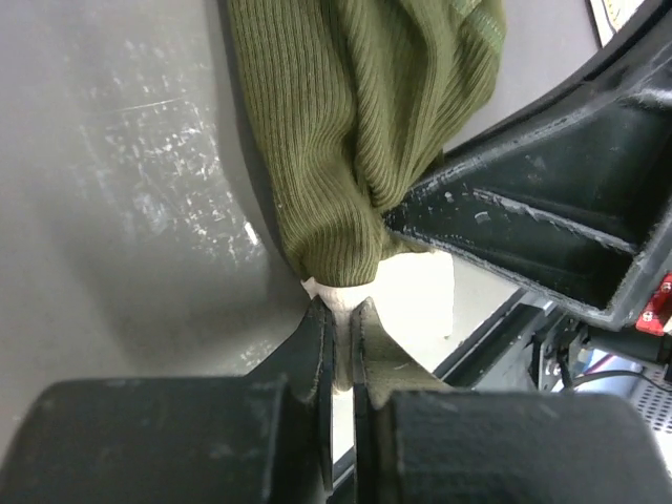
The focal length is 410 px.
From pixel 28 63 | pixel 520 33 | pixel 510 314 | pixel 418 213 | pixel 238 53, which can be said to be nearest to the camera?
pixel 28 63

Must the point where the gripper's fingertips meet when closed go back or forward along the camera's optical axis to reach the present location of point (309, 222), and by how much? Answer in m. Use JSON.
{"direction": "back", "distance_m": 0.030}

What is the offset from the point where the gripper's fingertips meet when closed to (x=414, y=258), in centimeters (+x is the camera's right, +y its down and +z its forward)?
(2.6, -1.7, 0.1)

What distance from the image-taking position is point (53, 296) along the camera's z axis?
0.094m

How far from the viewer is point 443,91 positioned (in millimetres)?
111

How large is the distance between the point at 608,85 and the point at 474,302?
0.150 metres

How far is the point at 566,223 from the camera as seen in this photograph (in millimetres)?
115

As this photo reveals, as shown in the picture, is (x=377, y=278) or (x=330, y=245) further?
(x=377, y=278)

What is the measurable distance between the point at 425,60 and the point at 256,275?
7.9 cm

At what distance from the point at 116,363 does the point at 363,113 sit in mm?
93

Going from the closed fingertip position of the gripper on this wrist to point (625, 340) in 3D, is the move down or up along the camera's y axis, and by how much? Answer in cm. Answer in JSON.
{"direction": "down", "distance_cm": 5.2}

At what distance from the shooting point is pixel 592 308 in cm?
11.6

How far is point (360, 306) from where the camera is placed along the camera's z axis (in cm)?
12.8

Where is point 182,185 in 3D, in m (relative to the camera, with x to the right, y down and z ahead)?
(-0.042, -0.018, 0.108)

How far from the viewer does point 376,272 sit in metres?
0.127

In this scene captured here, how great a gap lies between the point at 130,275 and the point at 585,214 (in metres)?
0.123

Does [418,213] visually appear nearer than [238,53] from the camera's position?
No

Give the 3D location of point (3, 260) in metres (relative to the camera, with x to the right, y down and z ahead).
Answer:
(-0.072, 0.002, 0.086)

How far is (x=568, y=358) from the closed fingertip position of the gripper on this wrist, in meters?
0.276

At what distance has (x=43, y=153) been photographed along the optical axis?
0.086 meters

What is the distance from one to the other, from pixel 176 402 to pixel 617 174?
0.383 ft

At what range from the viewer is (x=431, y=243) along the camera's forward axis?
13.4 centimetres

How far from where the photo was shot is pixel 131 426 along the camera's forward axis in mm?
32

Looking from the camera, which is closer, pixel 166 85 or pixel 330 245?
pixel 166 85

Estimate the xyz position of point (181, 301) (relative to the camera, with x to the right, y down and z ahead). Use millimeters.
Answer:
(-45, 14, 115)

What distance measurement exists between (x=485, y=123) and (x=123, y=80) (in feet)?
0.526

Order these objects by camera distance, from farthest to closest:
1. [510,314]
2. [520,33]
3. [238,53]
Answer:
1. [510,314]
2. [520,33]
3. [238,53]
